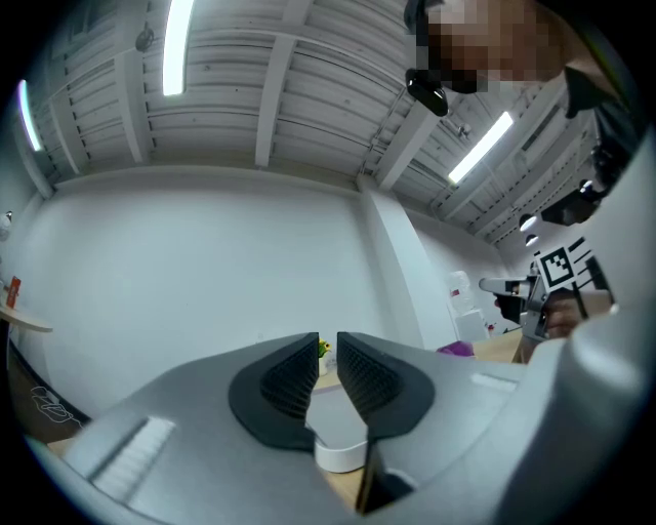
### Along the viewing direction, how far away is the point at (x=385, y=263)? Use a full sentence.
The point at (x=385, y=263) has a depth from the camera of 1.5 meters.

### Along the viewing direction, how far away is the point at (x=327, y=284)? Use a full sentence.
The point at (x=327, y=284) has a depth from the camera of 1.2 meters.

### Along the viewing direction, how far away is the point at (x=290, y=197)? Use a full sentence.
The point at (x=290, y=197) has a depth from the camera of 1.6 meters.

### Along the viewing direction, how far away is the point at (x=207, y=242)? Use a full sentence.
The point at (x=207, y=242) has a depth from the camera of 1.0 meters.

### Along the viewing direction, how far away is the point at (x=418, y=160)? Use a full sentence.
The point at (x=418, y=160) has a depth from the camera of 2.0 meters.

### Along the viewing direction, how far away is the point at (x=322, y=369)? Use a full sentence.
The point at (x=322, y=369) has a depth from the camera of 0.6 meters.

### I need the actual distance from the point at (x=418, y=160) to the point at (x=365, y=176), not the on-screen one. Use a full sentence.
The segment joining the point at (x=418, y=160) and the point at (x=365, y=176) has a length of 1.0 meters.

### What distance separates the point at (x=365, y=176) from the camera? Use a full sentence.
By my estimate, the point at (x=365, y=176) is 2.1 meters from the camera.

